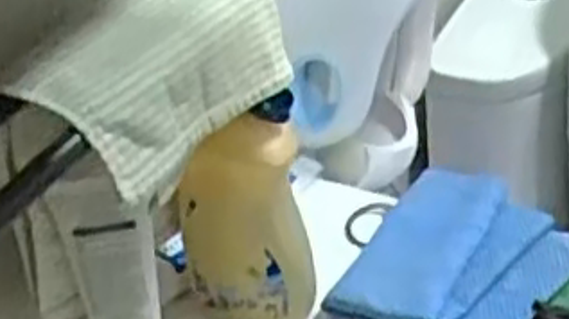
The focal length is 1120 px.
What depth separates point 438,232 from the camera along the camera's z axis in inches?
30.72

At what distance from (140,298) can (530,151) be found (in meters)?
0.61

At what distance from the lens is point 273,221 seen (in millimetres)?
689

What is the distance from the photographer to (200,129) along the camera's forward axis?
594mm

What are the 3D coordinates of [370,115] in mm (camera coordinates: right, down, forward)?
(72, -37, 942)

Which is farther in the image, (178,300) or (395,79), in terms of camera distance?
(395,79)

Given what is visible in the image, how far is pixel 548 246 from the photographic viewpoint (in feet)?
2.50

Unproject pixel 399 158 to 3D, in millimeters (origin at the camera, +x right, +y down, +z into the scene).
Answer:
(104, -1, 1016)

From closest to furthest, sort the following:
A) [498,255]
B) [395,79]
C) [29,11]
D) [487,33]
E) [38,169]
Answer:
[38,169]
[29,11]
[498,255]
[395,79]
[487,33]

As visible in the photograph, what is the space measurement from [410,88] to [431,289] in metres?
0.31

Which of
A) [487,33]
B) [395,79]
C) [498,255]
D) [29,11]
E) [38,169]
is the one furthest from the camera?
[487,33]

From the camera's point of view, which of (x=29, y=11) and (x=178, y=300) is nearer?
(x=29, y=11)

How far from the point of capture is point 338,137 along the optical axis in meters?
0.91

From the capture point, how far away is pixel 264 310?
735mm

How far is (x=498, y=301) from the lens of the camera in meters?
0.73

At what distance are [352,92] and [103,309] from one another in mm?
302

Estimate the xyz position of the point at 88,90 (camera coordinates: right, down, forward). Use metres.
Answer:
(-0.093, -0.033, 0.536)

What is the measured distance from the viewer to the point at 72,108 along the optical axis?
1.728 ft

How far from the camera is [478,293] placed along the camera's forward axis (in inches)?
29.00

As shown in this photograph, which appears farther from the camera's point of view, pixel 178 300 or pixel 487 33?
pixel 487 33

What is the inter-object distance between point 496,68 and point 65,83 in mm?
862

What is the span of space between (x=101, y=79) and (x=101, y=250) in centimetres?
13.3

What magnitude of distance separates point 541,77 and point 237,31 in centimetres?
58.7
